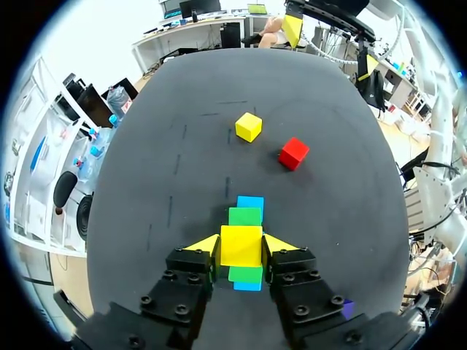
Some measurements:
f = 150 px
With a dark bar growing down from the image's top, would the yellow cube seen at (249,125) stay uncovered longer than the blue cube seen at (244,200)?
no
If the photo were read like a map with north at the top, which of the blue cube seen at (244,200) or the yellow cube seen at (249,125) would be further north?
the yellow cube
